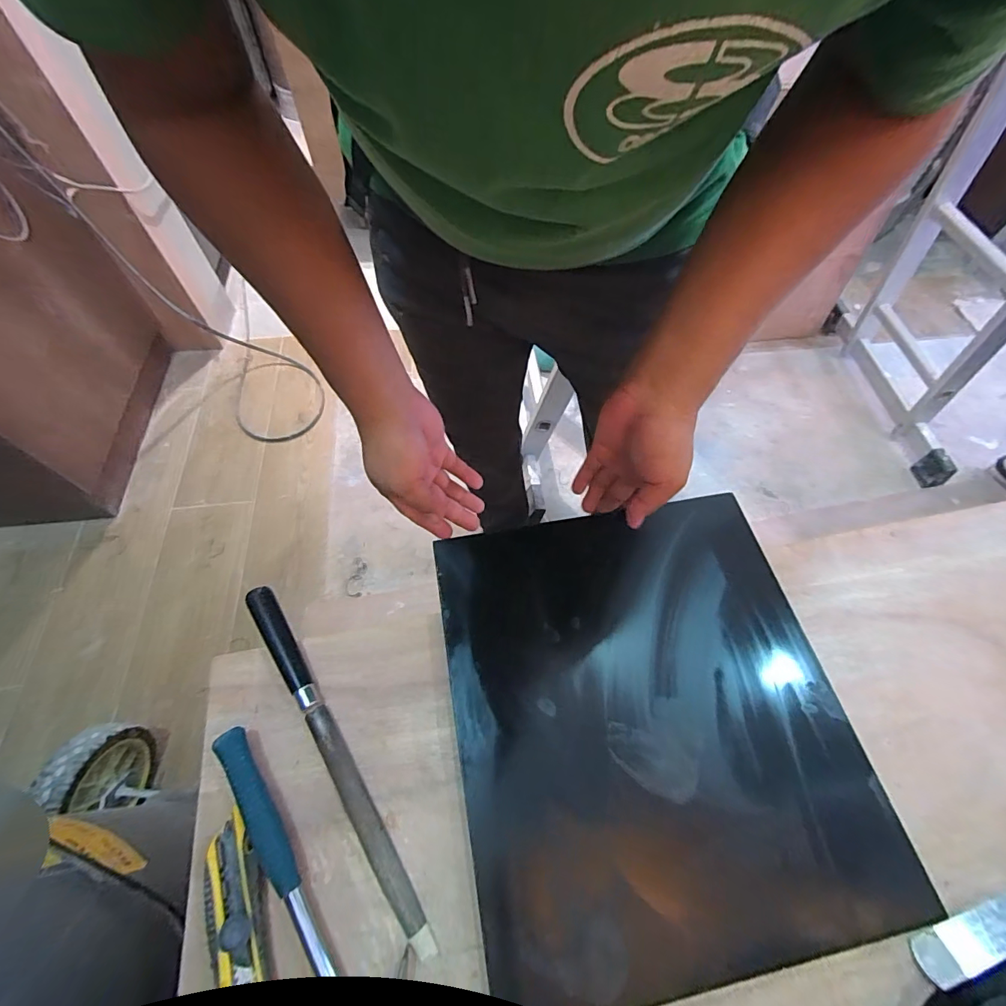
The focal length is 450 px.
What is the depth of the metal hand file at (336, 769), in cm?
38.9
